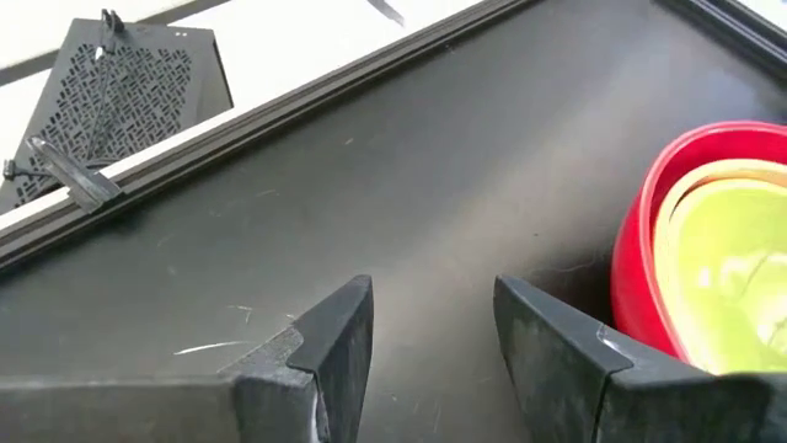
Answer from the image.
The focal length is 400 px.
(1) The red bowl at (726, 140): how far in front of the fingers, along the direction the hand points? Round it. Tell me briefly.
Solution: Around 19 centimeters forward.
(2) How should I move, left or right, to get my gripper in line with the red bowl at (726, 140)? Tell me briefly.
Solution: Going by the photo, right.
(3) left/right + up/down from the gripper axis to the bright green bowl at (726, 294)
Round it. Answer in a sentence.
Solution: Shift 23 centimeters to the right and 9 centimeters down.
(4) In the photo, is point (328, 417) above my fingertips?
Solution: No.
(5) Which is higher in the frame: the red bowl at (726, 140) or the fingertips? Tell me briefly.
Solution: The red bowl at (726, 140) is higher in the frame.
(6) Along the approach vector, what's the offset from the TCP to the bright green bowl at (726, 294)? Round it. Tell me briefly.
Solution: Approx. 16 centimeters.
